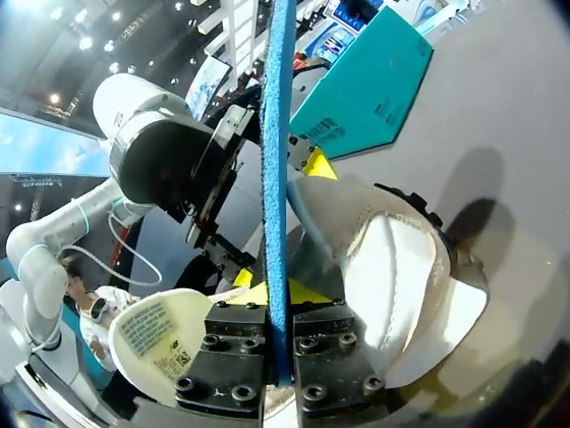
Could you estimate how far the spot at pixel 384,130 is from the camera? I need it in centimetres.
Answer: Its depth is about 27.8 cm.
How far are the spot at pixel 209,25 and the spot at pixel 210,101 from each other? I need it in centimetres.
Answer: It's about 264.7 cm.
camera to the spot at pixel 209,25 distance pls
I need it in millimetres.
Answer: 4454 mm from the camera.
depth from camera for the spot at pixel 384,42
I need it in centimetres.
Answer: About 25.6 cm.
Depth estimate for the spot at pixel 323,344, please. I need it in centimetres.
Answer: Roughly 6.7 cm from the viewpoint.
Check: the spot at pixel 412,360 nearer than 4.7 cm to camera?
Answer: No.
